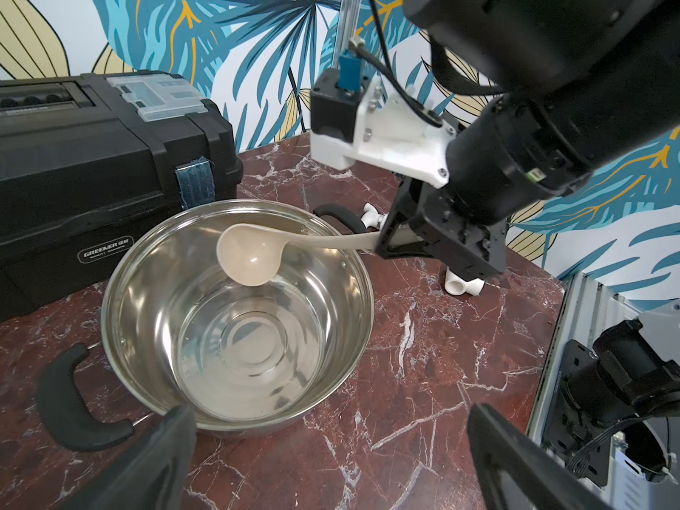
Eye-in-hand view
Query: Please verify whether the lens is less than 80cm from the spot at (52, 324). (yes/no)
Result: Yes
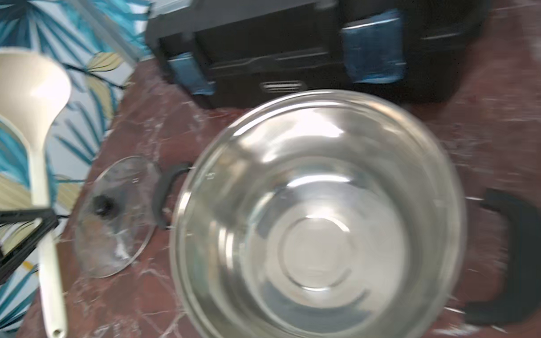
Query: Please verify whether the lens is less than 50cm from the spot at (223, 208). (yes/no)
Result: Yes
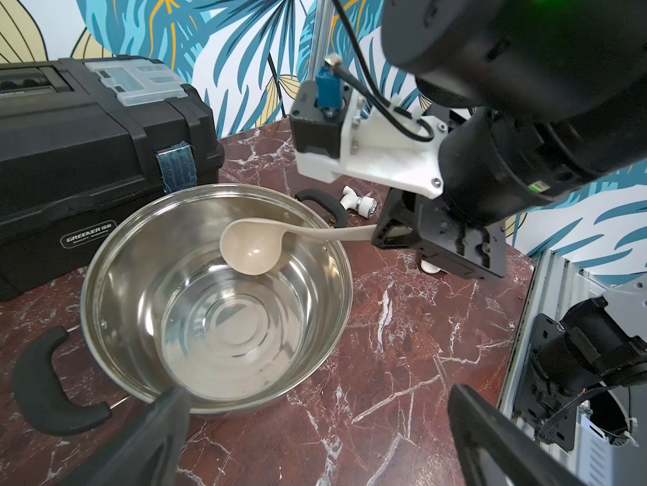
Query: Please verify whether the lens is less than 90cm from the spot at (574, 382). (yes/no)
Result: Yes
